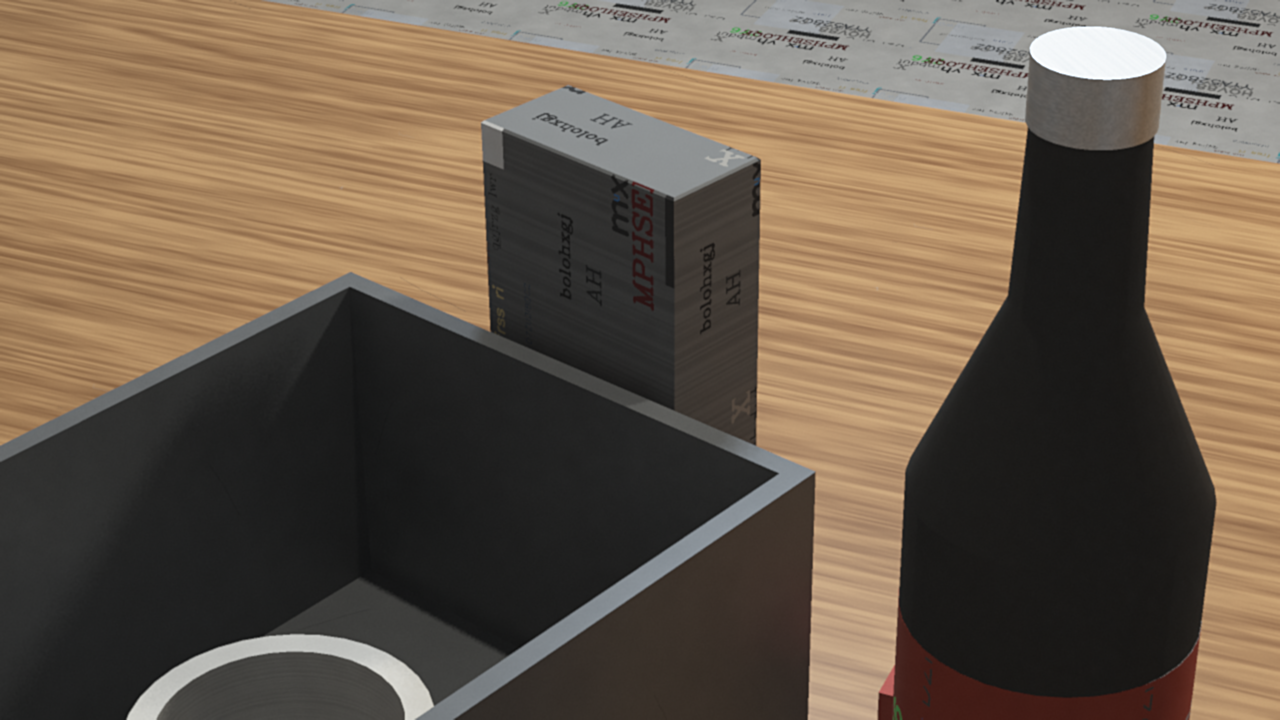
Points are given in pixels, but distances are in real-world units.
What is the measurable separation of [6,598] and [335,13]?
26.13 inches

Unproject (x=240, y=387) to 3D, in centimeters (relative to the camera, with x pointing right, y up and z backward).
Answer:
(-13.2, -0.9, -82.2)

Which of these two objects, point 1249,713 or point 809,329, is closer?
point 1249,713

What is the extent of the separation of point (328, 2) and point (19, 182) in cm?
247.2

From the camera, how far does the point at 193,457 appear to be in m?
0.816

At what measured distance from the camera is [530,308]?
2.687 ft

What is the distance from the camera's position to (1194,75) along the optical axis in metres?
3.367

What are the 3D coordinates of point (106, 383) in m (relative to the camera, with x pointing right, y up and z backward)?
(-0.221, -0.010, -1.030)

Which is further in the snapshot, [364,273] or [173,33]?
[173,33]

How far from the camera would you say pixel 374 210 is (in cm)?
116.7

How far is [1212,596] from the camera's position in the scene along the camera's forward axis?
2.927ft

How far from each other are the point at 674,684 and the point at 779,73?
271.5cm

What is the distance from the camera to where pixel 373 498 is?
0.887m

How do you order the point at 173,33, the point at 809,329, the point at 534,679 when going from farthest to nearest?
1. the point at 173,33
2. the point at 809,329
3. the point at 534,679

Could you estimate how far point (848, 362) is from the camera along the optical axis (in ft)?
3.411

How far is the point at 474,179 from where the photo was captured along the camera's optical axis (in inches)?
47.05

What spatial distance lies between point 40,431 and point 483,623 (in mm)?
181
